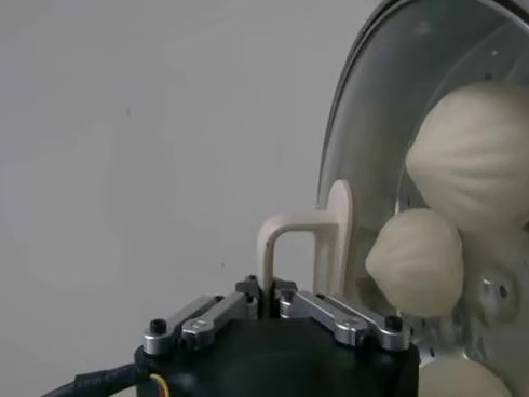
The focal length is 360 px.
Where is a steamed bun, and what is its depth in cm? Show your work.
Location: (486, 163)
Endpoints: (480, 83), (492, 226)
Size in pixels = sqrt((492 - 480)^2 + (226 - 83)^2) = 144 px
Real size ≈ 7.5 cm
Depth = focal length * real size / size in pixels = 360 * 7.5 / 144 = 18.8 cm
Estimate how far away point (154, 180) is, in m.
0.52
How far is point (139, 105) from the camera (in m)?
0.51
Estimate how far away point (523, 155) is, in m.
0.16
